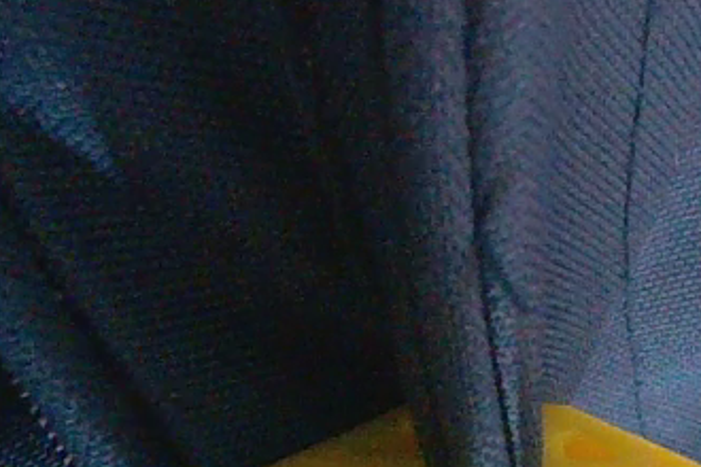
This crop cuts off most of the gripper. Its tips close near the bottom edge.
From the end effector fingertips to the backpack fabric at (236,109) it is 4.7 centimetres.
